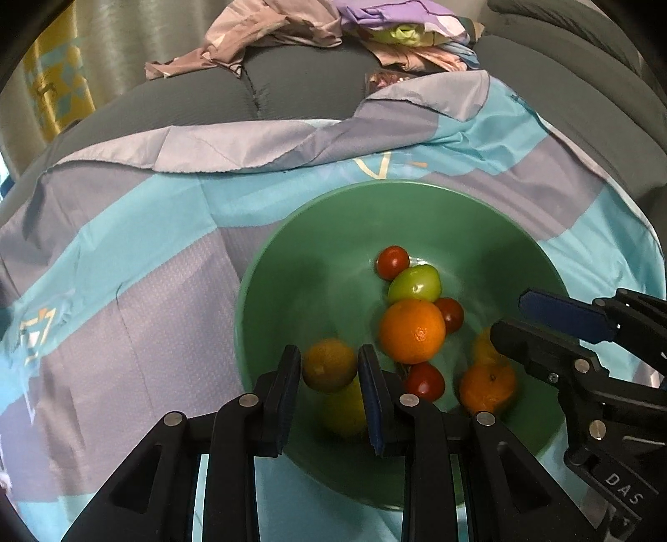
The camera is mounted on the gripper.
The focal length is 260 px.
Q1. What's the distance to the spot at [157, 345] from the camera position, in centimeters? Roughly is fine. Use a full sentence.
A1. Along the camera's viewing axis, the spot at [157, 345] is 18 cm out.

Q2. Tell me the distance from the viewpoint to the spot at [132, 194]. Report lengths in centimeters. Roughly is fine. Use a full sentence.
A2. The distance between the lens and the spot at [132, 194] is 30 cm.

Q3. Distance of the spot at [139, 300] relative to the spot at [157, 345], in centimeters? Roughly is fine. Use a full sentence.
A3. The segment joining the spot at [157, 345] and the spot at [139, 300] has a length of 5 cm.

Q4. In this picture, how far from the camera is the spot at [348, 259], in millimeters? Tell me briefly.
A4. The depth of the spot at [348, 259] is 209 mm.

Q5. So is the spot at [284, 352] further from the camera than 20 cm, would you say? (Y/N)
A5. N

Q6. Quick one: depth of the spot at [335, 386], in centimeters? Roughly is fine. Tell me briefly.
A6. The spot at [335, 386] is at a depth of 11 cm.

